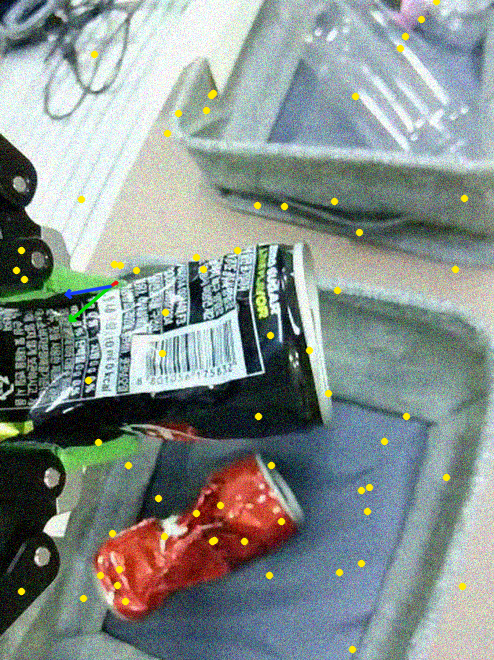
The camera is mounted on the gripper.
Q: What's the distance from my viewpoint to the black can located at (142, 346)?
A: About 0.131 m.
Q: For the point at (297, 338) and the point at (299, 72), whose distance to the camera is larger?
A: The point at (299, 72).
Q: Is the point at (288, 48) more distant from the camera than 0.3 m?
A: Yes.
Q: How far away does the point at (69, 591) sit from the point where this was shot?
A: That's 0.297 m.
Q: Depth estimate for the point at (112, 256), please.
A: Close to 0.389 m.
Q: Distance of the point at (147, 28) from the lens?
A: Around 0.661 m.
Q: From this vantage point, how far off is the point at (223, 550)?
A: The depth is 0.262 m.
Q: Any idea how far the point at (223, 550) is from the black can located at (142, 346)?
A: Around 0.177 m.
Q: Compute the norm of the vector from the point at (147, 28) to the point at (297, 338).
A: 0.729 m
